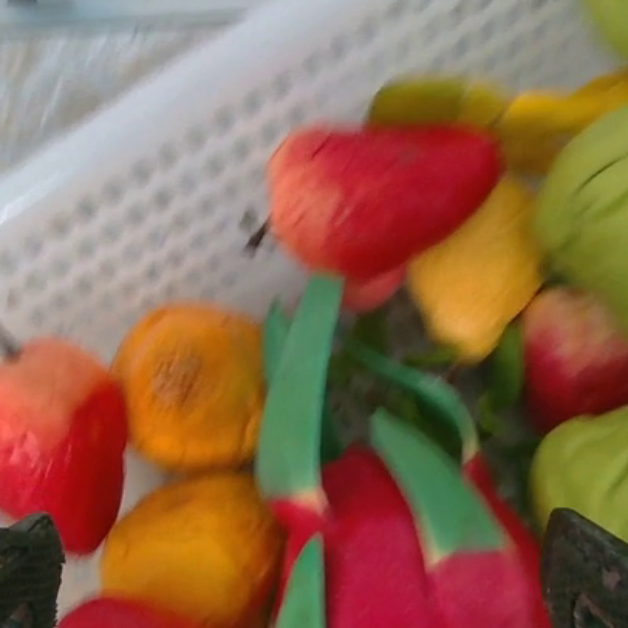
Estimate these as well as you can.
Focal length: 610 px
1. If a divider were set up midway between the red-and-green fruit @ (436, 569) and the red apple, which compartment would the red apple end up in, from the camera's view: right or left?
Left
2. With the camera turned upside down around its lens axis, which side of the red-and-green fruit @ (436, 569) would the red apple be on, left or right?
Right
